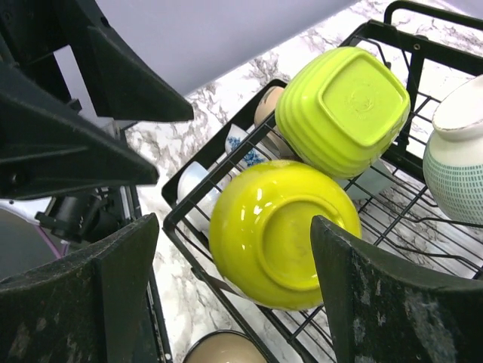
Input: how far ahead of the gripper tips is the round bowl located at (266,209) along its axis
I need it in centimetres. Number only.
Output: 2.7
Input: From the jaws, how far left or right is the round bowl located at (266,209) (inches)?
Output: 0.8 right
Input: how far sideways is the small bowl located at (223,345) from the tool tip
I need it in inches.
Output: 0.8 left
